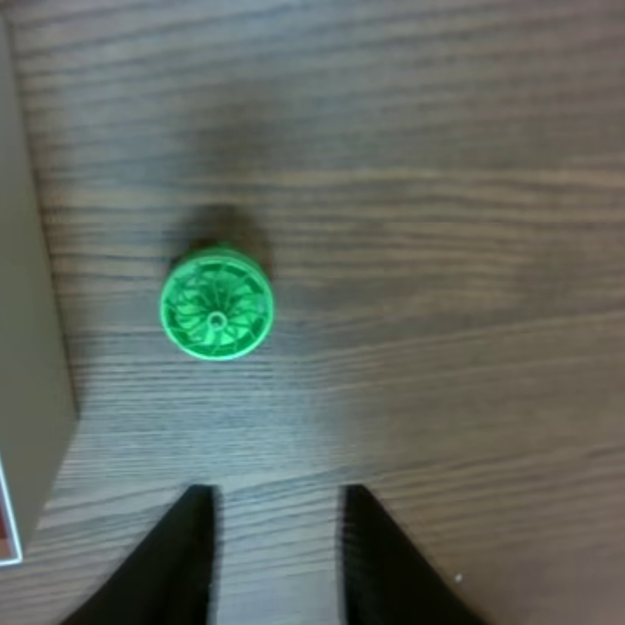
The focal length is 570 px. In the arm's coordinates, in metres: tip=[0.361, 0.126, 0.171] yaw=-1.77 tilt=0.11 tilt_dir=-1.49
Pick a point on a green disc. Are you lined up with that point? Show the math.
Green disc: pixel (217, 308)
Going straight down, the gripper lands at: (229, 243)
Gap right in the picture ≈ -0.006 m
Gap up in the picture ≈ -0.026 m
Picture right, in the arm's axes = (cos(yaw), sin(yaw)) = (cos(-1.77), sin(-1.77)) = (-0.198, -0.980)
Picture up, in the arm's axes = (-sin(yaw), cos(yaw)) = (0.980, -0.198)
Move = gap right · picture right + gap up · picture up = -0.006 · (-0.198, -0.980) + (-0.026) · (0.980, -0.198) = (-0.024, 0.011) m
New position = tip + move = (0.361, 0.126) + (-0.024, 0.011) = (0.337, 0.137) m
Length of the move = √((-0.024)² + 0.011²) = 0.026 m
Lined up (within 0.02 m)? 0.026 ≥ 0.02, so no
